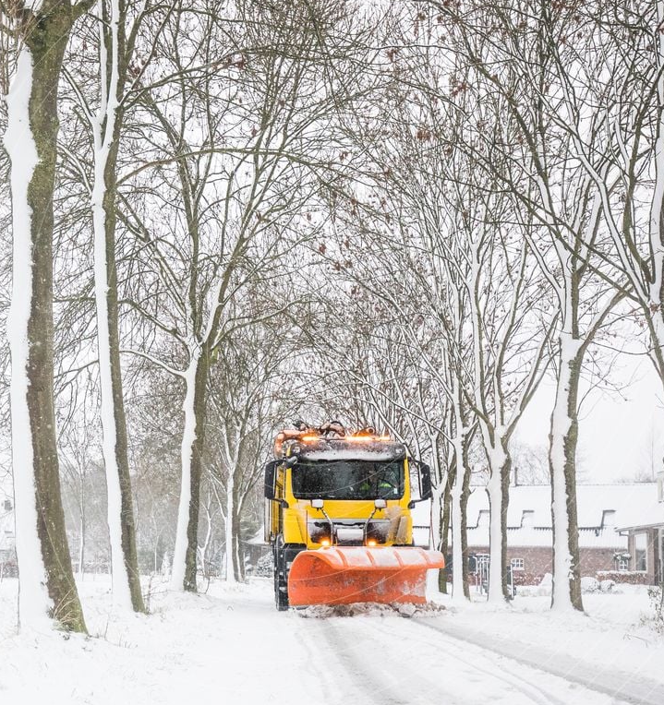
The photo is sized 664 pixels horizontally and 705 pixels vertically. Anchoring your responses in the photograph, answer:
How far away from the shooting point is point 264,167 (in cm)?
1717

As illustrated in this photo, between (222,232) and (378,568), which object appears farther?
(222,232)

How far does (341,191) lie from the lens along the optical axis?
1236 cm

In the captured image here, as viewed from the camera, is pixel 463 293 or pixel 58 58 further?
pixel 463 293

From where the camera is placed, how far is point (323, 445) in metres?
15.5

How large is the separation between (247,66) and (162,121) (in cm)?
582

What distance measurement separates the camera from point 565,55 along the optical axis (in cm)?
1255

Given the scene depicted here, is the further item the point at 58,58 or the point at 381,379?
the point at 381,379

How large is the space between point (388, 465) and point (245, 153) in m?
6.10

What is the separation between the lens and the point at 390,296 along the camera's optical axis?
69.4ft

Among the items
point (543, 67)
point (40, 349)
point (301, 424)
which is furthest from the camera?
point (301, 424)

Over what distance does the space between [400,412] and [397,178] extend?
13.1 meters

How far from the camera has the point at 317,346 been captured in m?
22.3

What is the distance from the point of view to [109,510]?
13.0 metres

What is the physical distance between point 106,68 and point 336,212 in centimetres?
526

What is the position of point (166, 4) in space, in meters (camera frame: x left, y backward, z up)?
(2.44, -12.58, 5.16)

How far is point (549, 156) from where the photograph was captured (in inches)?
581

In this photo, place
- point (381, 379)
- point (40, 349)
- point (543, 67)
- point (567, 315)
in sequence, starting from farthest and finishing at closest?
point (381, 379)
point (567, 315)
point (543, 67)
point (40, 349)

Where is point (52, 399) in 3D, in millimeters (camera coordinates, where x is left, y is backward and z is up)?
(2856, -8622, -477)

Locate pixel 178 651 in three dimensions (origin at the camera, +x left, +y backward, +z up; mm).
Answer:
(1603, -8766, -3126)

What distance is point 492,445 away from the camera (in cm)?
1756

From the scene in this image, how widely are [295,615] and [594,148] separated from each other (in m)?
8.99

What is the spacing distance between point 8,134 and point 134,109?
25.3 feet
